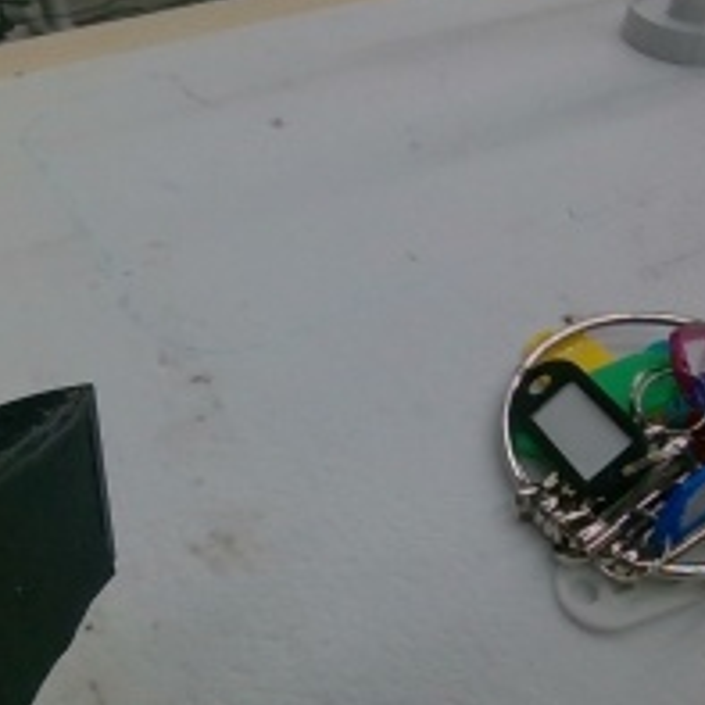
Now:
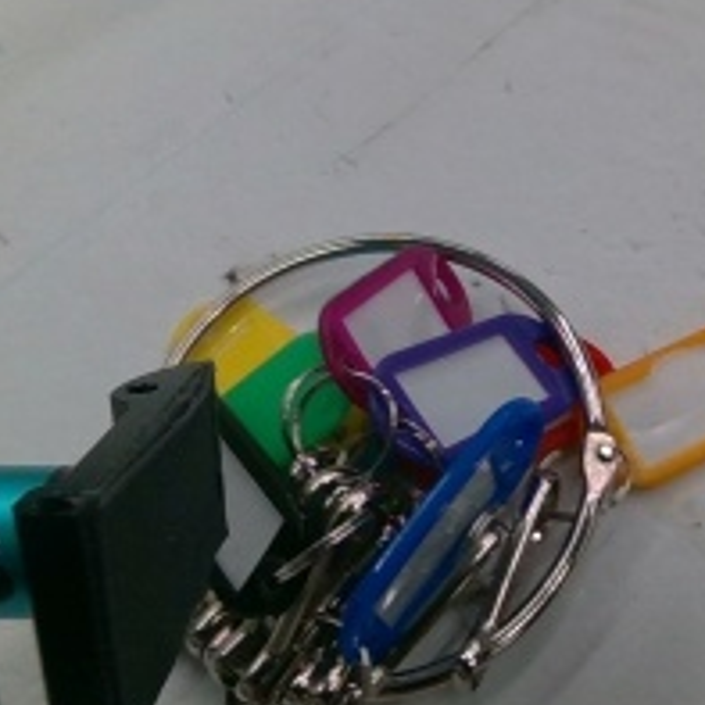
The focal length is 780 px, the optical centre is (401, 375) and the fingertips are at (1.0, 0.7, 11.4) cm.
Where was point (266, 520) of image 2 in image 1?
[616, 441]
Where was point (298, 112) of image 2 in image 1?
[620, 233]
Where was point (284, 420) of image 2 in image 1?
[631, 393]
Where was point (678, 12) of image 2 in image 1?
out of view
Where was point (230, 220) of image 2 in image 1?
[568, 286]
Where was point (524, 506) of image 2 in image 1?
out of view
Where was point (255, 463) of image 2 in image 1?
[611, 410]
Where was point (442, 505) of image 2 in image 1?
out of view
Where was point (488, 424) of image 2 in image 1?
out of view
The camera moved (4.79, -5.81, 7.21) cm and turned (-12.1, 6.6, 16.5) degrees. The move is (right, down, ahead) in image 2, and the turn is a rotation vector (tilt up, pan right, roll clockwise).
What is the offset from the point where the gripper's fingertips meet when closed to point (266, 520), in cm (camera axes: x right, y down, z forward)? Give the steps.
In image 1: (616, 441)
Lens distortion: small
Without the rotation = (616, 441) rotated by (12.1, -6.6, -16.5) degrees = (511, 228)
Parallax in y = 228 - 520 = -292 px
Pixels from centre = 228 - 375 = -147 px
Depth = (focal length × move down - pixels from centre × move ahead) / parallax = (780 × (-5.81) - (-147) × 7.21) / (-292) = (-4531.8 - (-1059.87)) / (-292) = -3471.93 / (-292) = 11.9 cm
Right of the camera = (x - centre x) × depth / focal length = (266 - 401) × 11.9 / 780 = -2.1 cm
Down from the camera = (y - centre y) × depth / focal length = (520 - 375) × 11.9 / 780 = 2.2 cm
From the fingertips = (right, down, depth) - fingertips = (-2.1, 2.2, 11.9) - (1.0, 0.7, 11.4) = (-3.1, 1.5, 0.5) cm
Is that point where the fingertips would close? maybe
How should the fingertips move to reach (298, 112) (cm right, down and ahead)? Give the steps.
In image 1: (620, 233)
Lens distortion: small
Without the rotation = (620, 233) rotated by (12.1, -6.6, -16.5) degrees = (463, 13)
Parallax in x = 463 - 298 = 165 px
Pixels from centre = 463 - 401 = 62 px
Depth = (focal length × move right - pixels from centre × move ahead) / parallax = (780 × 4.79 - 62 × 7.21) / 165 = (3736.2 - 447.02) / 165 = 3289.18 / 165 = 19.9 cm
Right of the camera = (x - centre x) × depth / focal length = (298 - 401) × 19.9 / 780 = -2.6 cm
Down from the camera = (y - centre y) × depth / focal length = (112 - 375) × 19.9 / 780 = -6.7 cm
From the fingertips = (right, down, depth) - fingertips = (-2.6, -6.7, 19.9) - (1.0, 0.7, 11.4) = (-3.6, -7.4, 8.5) cm
Is that point where the fingertips would close? no
